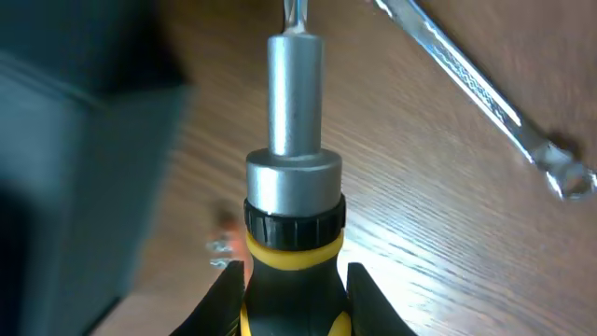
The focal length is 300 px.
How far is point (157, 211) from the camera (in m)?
0.206
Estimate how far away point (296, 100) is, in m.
0.066
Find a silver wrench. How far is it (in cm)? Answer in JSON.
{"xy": [571, 177], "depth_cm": 16.3}
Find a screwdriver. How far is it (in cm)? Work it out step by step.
Location: (295, 301)
Opposite edges: (246, 168), (340, 168)
Span in pixels = 340 - 246 = 94 px
Real span: about 2.2 cm
Depth = focal length * real span / span in pixels = 300 * 2.2 / 94 = 7.0 cm
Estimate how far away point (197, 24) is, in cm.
15.9
